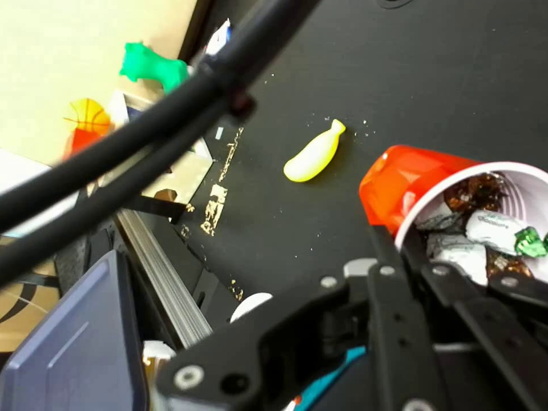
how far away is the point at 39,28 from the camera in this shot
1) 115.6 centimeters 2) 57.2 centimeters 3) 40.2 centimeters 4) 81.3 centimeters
4)
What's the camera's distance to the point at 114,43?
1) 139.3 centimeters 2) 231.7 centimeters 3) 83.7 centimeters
3)
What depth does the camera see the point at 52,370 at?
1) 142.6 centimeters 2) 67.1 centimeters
2)
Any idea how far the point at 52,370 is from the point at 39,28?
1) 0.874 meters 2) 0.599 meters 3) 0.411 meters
2)
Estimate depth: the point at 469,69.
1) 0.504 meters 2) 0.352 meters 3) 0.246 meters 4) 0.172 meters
2)
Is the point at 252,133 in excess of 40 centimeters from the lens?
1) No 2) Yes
2)
